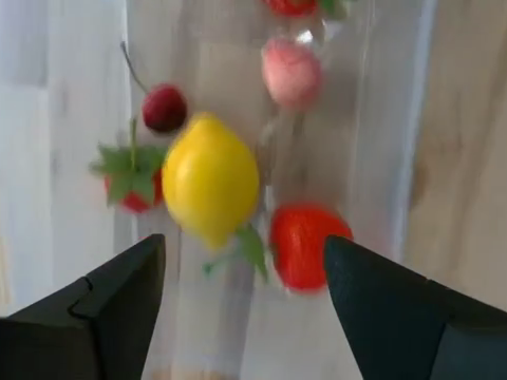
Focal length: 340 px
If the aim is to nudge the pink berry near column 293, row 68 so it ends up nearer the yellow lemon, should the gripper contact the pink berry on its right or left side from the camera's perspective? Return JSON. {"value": "right"}
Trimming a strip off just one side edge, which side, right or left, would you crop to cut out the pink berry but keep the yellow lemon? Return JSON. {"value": "right"}
